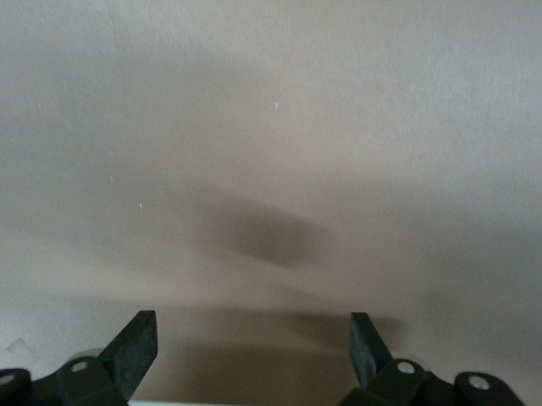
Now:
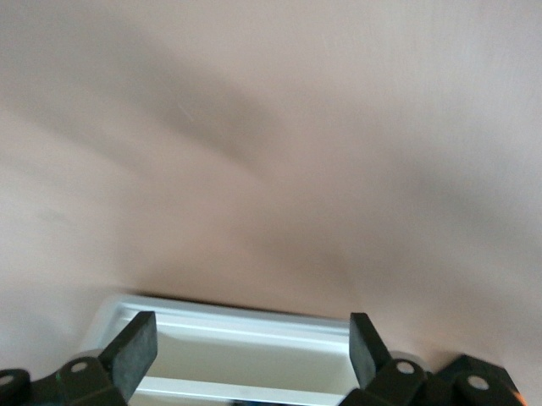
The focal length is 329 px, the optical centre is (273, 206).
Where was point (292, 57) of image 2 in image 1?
[249, 134]
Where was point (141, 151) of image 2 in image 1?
[109, 262]
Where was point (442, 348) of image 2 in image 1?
out of view
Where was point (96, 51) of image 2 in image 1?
[51, 165]
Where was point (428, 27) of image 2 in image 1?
[391, 74]
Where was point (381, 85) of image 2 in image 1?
[356, 145]
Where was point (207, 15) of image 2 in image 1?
[153, 110]
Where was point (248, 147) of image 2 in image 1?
[222, 240]
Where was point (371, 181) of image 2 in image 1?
[377, 259]
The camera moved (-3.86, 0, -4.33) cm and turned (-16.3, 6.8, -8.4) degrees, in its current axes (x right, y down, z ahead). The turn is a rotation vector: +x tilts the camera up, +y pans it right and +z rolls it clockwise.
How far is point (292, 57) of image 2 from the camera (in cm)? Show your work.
Same point in image 1: (249, 134)
Lens distortion: small
Without the rotation = (249, 134) rotated by (16.3, -6.8, 8.4) degrees = (224, 18)
Parallax in x = 224 − 292 = -68 px
Pixels from centre = 224 − 273 = -49 px
Depth = (focal length × move right − pixels from centre × move ahead) ÷ parallax = (329 × (-3.86) − (-49) × (-4.33)) ÷ (-68) = (-1269.94 − 212.17) ÷ (-68) = -1482.11 ÷ (-68) = 21.8 cm
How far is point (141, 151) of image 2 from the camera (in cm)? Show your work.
Same point in image 1: (109, 262)
Lens distortion: small
Without the rotation = (109, 262) rotated by (16.3, -6.8, 8.4) degrees = (56, 139)
Parallax in x = 56 − 141 = -85 px
Pixels from centre = 56 − 273 = -217 px
Depth = (focal length × move right − pixels from centre × move ahead) ÷ parallax = (329 × (-3.86) − (-217) × (-4.33)) ÷ (-85) = (-1269.94 − 939.61) ÷ (-85) = -2209.55 ÷ (-85) = 26.0 cm
